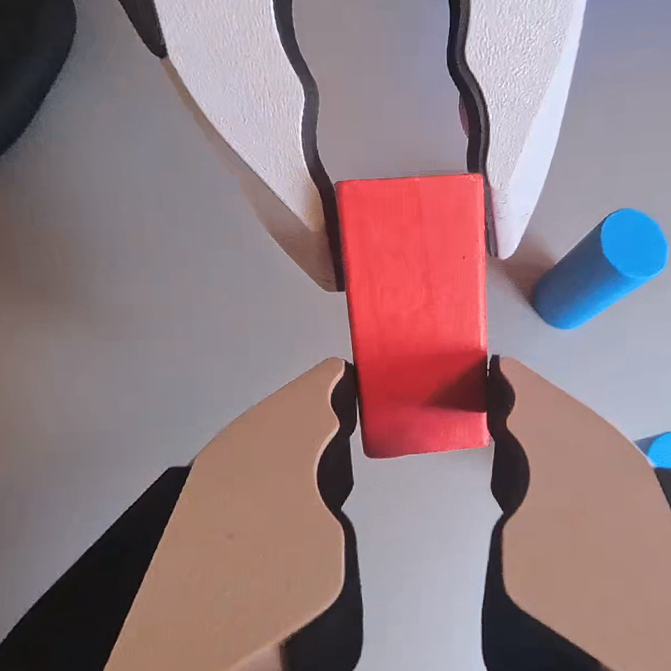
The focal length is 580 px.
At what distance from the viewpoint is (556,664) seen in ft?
0.195

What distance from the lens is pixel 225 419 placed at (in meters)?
0.237

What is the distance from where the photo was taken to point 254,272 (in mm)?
259

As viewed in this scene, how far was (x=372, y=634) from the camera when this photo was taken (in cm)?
21.2

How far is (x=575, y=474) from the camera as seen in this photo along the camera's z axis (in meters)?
0.085

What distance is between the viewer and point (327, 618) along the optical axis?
67 mm

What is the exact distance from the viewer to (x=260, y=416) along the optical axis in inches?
4.29

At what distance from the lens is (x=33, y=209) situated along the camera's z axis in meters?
0.260
